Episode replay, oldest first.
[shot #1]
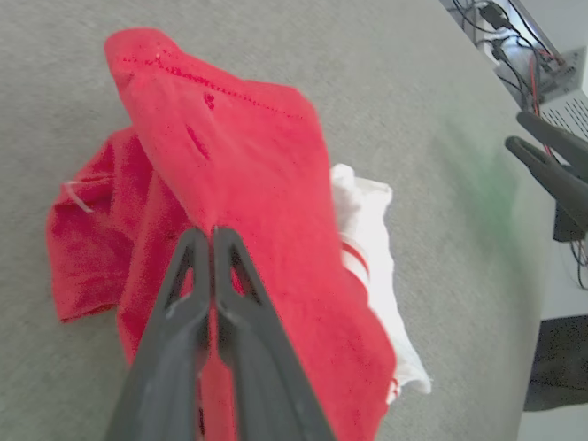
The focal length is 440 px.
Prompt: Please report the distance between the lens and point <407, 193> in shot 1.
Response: 39.2 cm

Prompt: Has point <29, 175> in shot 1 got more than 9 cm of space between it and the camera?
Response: yep

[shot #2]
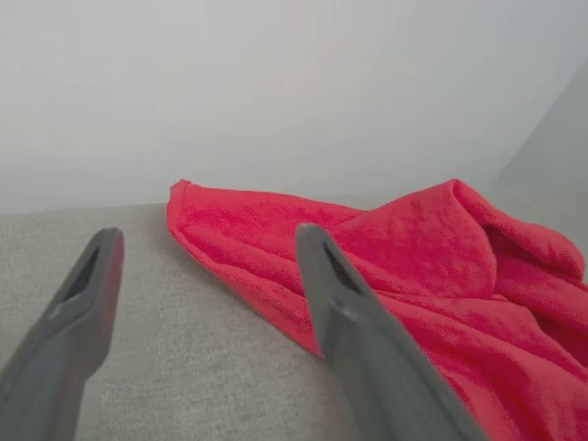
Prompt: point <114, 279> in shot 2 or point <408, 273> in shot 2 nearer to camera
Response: point <114, 279> in shot 2

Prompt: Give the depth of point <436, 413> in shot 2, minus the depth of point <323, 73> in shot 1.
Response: -28.9 cm

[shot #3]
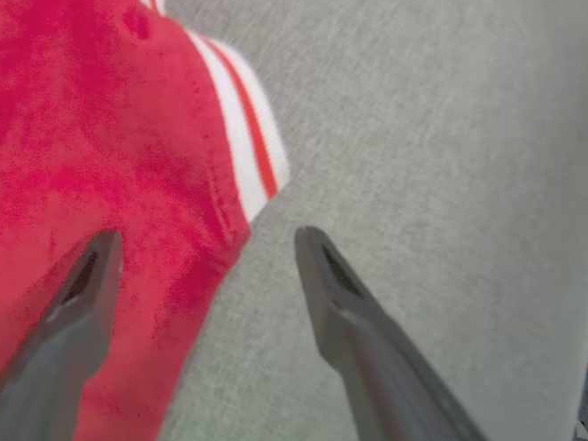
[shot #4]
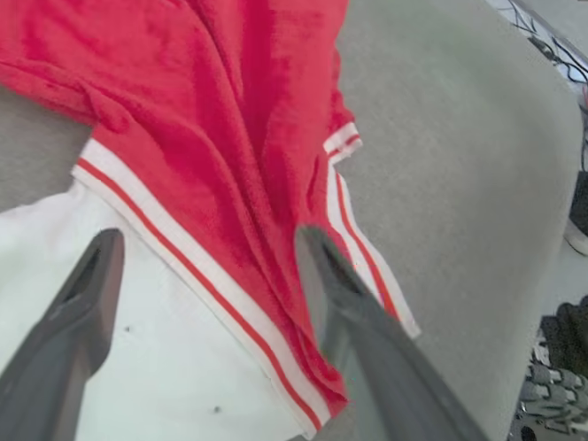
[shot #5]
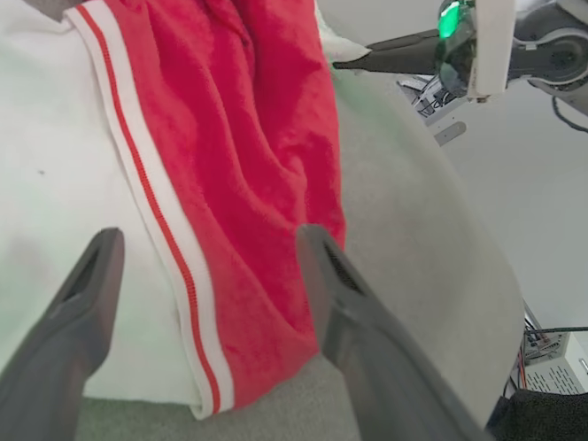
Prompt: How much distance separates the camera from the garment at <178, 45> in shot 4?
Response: 25.1 cm

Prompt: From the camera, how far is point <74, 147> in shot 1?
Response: 21.1 cm

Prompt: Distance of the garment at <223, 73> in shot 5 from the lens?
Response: 20.2 cm

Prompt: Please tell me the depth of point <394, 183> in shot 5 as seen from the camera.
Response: 38.0 cm

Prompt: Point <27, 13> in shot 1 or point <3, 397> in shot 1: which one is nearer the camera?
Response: point <3, 397> in shot 1

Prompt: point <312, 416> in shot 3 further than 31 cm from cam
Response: nope

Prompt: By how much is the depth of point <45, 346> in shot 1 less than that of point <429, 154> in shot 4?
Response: 16.6 cm

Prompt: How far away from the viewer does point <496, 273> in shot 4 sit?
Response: 34.0 cm

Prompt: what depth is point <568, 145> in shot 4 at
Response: 47.6 cm

